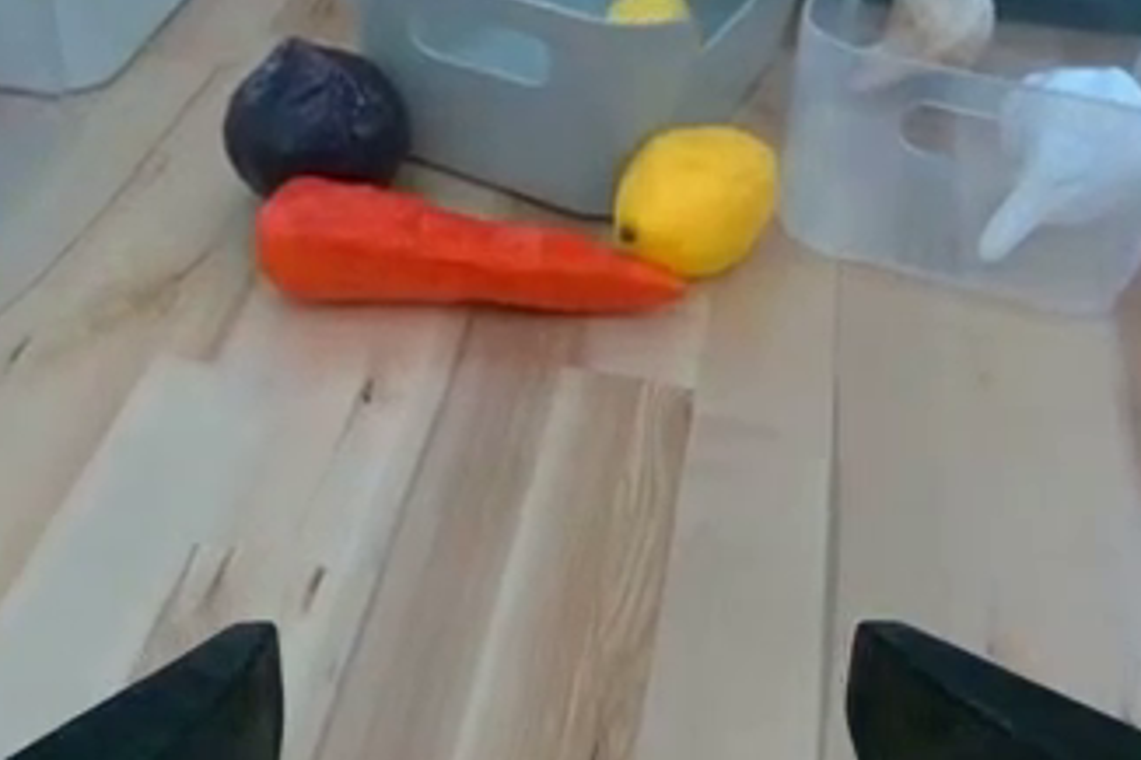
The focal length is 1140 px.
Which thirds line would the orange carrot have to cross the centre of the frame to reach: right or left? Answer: right
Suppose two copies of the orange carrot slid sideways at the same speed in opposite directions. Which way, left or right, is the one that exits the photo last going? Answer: right
